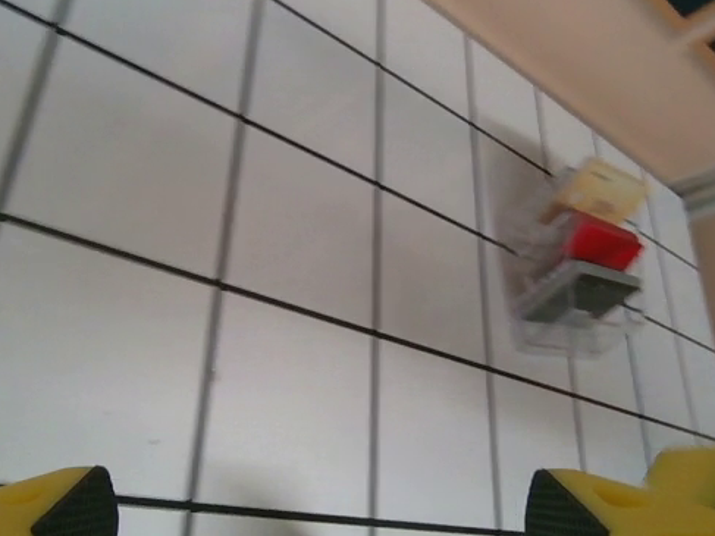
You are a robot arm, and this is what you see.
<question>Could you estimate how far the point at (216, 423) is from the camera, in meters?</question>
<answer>0.251 meters.</answer>
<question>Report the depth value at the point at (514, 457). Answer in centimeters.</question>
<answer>37.8 centimeters.</answer>
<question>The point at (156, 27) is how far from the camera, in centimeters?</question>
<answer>29.9 centimeters.</answer>
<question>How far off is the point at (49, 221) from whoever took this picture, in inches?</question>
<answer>9.1 inches.</answer>
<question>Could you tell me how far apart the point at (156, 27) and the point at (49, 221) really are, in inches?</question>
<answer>5.1 inches.</answer>
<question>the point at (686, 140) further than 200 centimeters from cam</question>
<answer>No.</answer>
